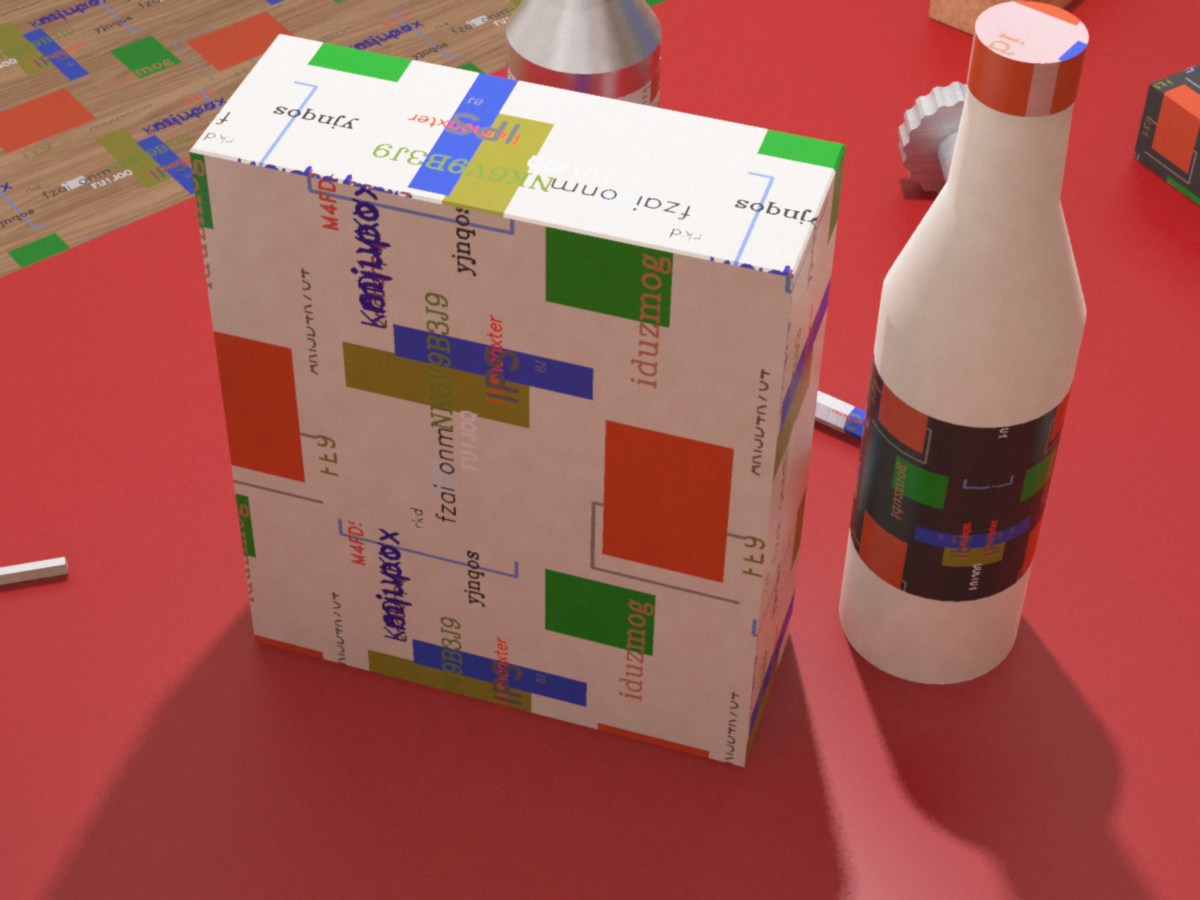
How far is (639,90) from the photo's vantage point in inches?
32.98

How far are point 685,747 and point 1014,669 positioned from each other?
0.116 m

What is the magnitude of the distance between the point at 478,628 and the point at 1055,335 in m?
0.200

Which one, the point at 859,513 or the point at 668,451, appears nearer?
the point at 668,451

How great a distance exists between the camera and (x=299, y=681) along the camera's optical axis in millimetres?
722

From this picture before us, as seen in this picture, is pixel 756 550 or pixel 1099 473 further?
pixel 1099 473

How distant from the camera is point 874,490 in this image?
68.7 cm

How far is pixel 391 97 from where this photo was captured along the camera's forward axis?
61.5 cm

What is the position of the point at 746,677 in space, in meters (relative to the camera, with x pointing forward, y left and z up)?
(0.669, -0.044, -0.069)

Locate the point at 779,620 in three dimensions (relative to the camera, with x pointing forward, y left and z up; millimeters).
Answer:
(702, -57, -54)

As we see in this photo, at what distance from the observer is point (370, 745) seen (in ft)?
2.306

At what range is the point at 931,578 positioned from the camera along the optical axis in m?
0.692

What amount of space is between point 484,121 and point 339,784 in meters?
0.218

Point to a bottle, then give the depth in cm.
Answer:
[972, 371], 63.2 cm

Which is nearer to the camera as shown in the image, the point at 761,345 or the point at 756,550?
the point at 761,345

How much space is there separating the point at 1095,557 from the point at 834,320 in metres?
0.150

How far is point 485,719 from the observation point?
0.711 metres

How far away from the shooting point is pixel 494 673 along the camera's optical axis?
705mm
